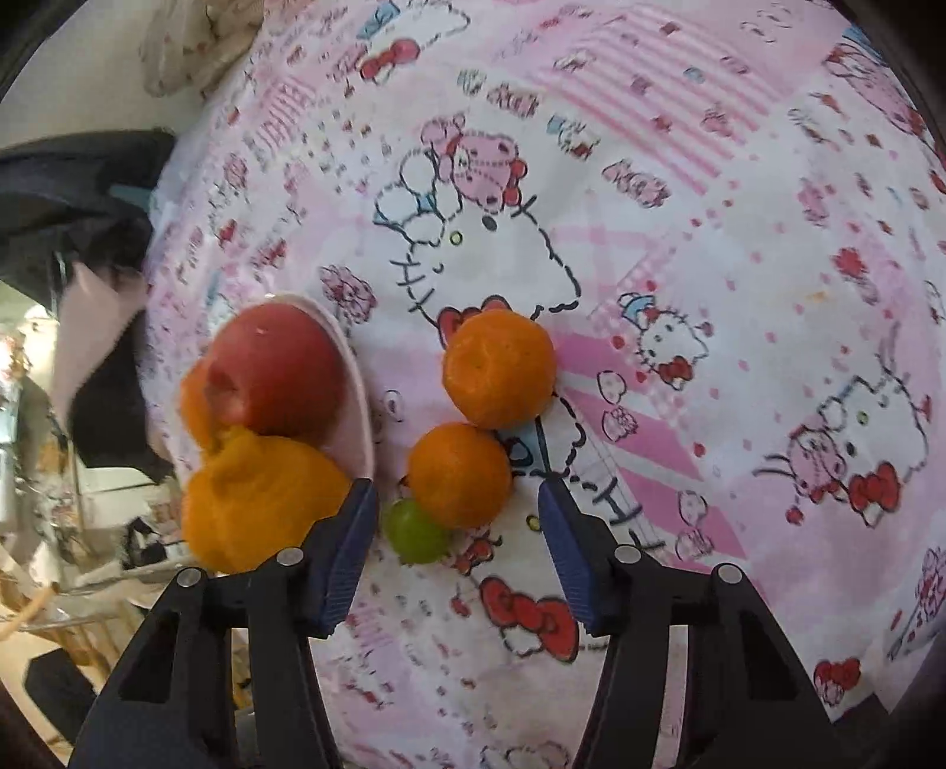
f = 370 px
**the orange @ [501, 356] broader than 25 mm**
yep

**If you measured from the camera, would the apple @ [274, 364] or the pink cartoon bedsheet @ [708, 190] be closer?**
The pink cartoon bedsheet is in front.

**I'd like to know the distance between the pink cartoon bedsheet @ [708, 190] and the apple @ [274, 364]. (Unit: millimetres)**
About 209 mm.

